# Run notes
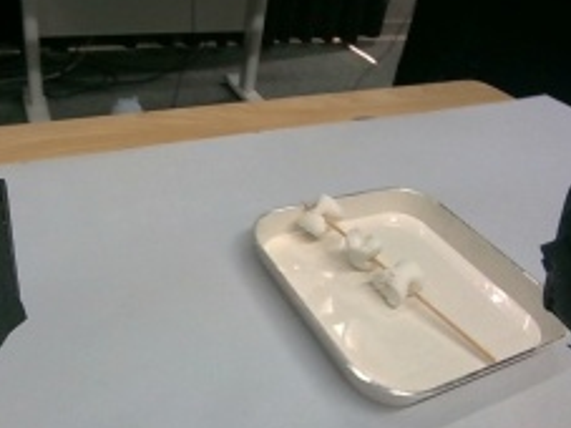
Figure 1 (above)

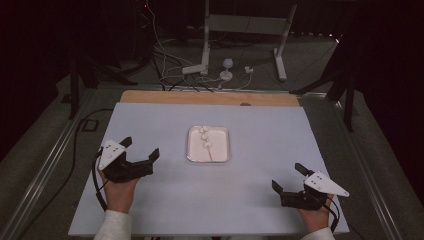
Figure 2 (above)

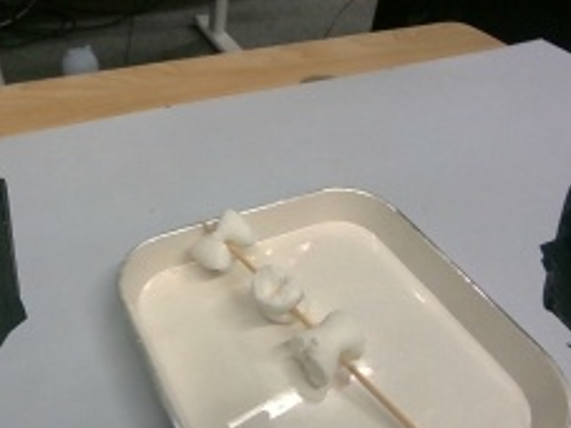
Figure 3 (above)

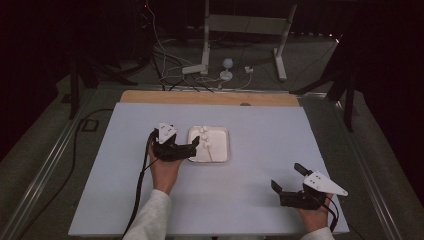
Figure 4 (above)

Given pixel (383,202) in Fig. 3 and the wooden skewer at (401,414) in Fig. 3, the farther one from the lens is pixel (383,202) in Fig. 3.
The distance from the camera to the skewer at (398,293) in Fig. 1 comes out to 33 centimetres.
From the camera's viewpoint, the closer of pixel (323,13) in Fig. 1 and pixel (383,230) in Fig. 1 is pixel (383,230) in Fig. 1.
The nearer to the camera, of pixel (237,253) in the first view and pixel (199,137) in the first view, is pixel (237,253) in the first view.
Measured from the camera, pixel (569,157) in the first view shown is 55 centimetres away.
